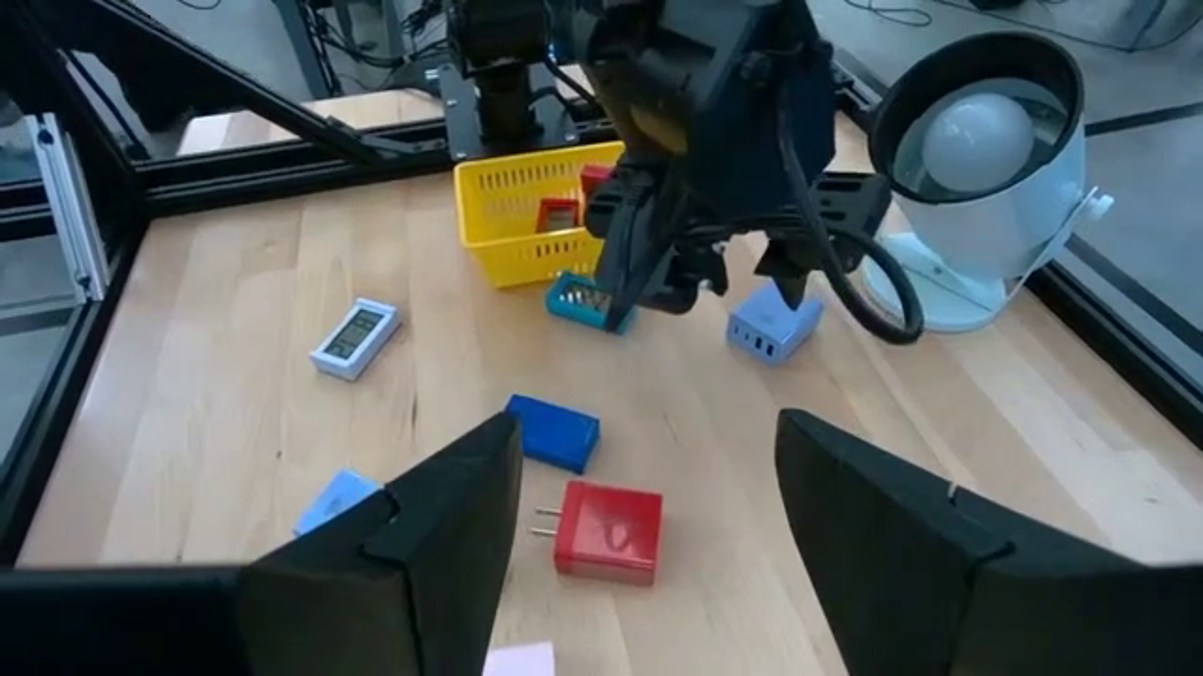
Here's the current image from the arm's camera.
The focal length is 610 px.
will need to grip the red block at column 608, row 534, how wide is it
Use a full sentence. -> Edge to edge, the red block at column 608, row 534 spans 0.053 meters.
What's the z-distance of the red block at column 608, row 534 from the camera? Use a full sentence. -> The red block at column 608, row 534 sits 0.327 meters from the camera.
